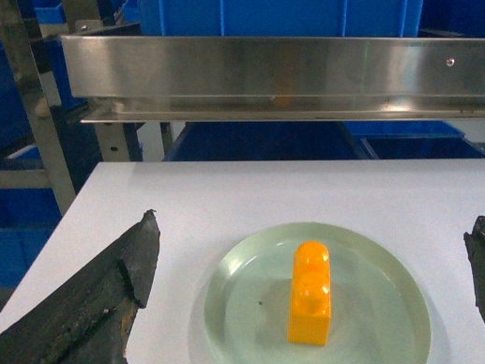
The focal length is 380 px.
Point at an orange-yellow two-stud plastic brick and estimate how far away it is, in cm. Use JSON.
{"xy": [311, 294], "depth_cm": 27.7}
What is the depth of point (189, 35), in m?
0.421
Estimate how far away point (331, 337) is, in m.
0.300
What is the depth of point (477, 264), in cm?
9.6
